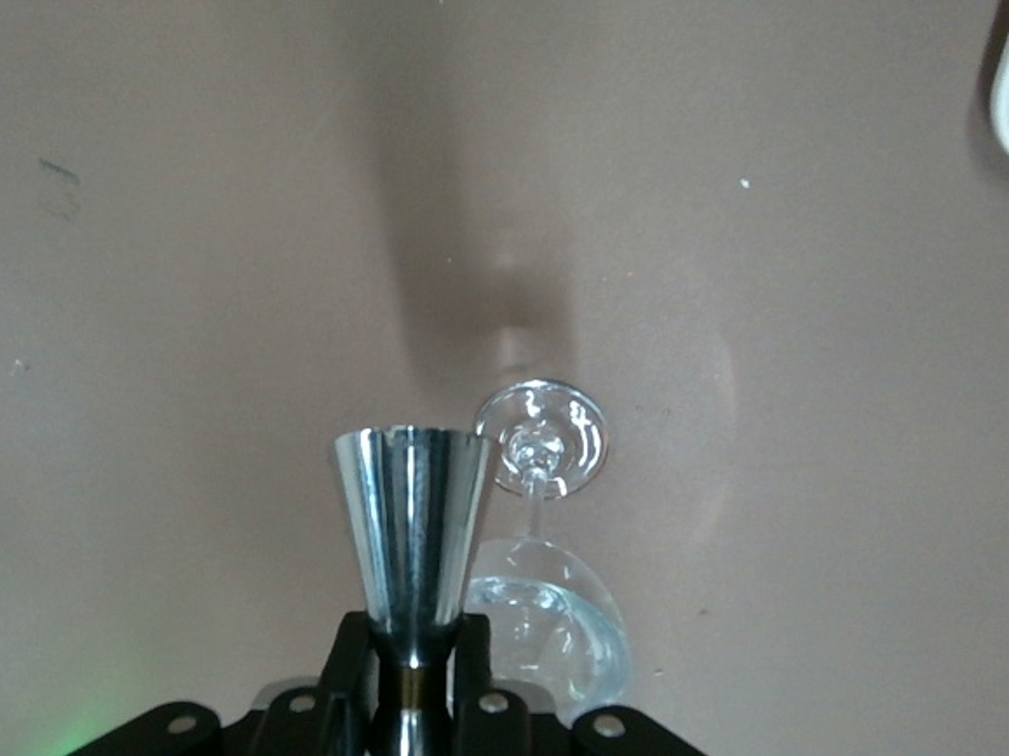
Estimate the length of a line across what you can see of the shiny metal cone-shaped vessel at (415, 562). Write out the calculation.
Actual size ≈ 5.1 cm
Edges: (415, 427), (415, 668)
Size in pixels = 668 - 427 = 241 px
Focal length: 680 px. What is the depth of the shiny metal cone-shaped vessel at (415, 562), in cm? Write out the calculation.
Depth = focal length · actual size / size in pixels = 680 · 5.1 / 241 = 14.4 cm
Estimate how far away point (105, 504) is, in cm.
42.3
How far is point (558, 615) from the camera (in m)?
0.216
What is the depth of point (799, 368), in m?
0.306
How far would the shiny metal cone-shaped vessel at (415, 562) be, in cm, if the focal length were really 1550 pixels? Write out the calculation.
Depth = focal length · actual size / size in pixels = 1550 · 5.1 / 241 = 32.8 cm
